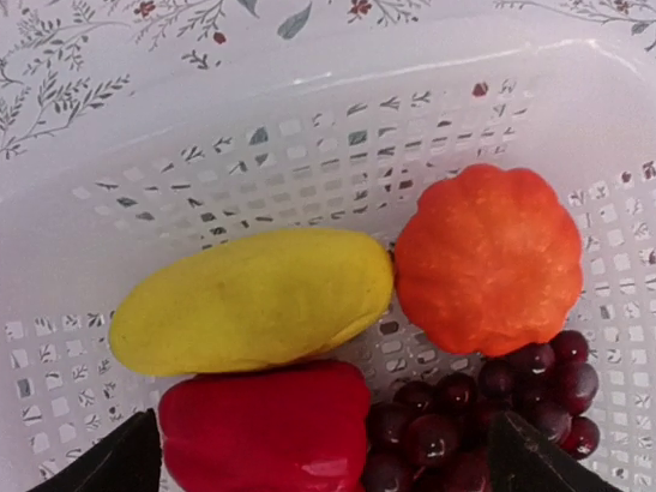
The depth of pixel (122, 460) is 74 mm.
The distance separating the orange pumpkin near (491, 255) and pixel (292, 379) is roughly 82 mm.
From where the picture was taken, the orange pumpkin near (491, 255) is about 135 mm away.
From the viewpoint of this photo, the red pepper near (266, 441) is 128 mm away.
A string stretched from the red pepper near (266, 441) to pixel (101, 372) would measure 77 mm.
Pixel (563, 252) has a depth from the camera of 132 mm.
By my estimate, pixel (316, 390) is 134 mm from the camera.
From where the picture was taken, pixel (483, 447) is about 134 mm away.
